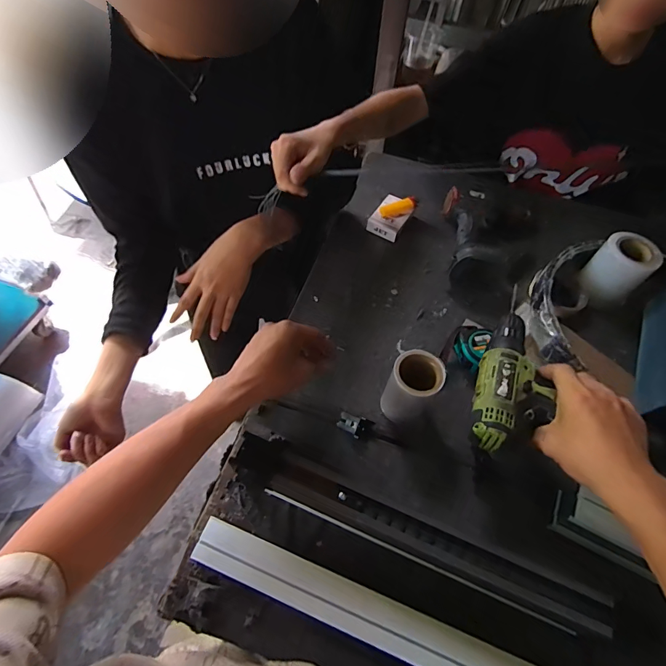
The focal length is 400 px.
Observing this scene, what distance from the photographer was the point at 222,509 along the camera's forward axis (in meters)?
0.483

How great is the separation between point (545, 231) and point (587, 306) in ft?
0.691

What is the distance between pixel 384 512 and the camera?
0.413 m

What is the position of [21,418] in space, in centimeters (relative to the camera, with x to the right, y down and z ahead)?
(-133.9, 36.6, 171.1)

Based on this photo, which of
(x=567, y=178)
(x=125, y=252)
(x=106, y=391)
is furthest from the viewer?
(x=567, y=178)

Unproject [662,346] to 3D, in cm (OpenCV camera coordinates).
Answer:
(46.3, 1.9, 55.9)

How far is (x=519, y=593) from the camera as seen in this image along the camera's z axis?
1.276 ft

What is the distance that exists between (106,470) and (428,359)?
0.355m

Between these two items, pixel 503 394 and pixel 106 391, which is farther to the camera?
pixel 106 391

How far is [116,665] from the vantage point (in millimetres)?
338

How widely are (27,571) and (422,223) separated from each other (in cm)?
74.7

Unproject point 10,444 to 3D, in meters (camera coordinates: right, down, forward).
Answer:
(-1.343, 0.463, 1.662)

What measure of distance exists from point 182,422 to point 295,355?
0.457ft

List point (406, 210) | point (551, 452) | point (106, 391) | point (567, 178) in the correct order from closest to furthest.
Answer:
point (551, 452)
point (106, 391)
point (406, 210)
point (567, 178)

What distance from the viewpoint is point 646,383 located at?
54.0 centimetres

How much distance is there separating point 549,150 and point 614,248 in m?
0.282

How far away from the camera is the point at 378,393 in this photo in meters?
0.574

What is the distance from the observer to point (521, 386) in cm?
45.4

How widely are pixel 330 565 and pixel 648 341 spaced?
55.1 cm

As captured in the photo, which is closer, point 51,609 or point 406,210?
point 51,609

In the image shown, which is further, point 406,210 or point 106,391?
point 406,210

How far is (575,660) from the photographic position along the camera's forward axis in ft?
1.390

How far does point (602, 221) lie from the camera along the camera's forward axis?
83.9cm
